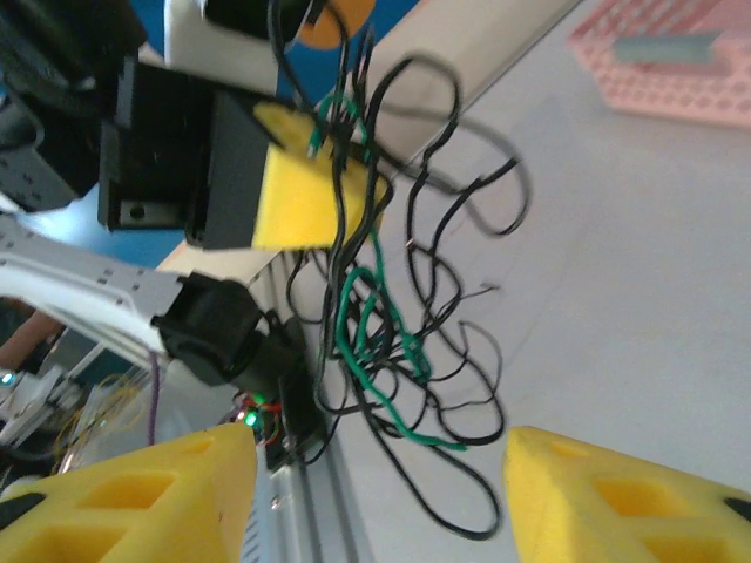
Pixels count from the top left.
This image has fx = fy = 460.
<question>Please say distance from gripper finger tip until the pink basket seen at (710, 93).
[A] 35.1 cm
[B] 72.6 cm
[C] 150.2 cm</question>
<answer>[A]</answer>
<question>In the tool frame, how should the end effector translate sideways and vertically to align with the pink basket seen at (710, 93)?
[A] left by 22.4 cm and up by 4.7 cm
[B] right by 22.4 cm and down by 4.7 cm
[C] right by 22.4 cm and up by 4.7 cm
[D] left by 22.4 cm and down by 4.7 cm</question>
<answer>[C]</answer>
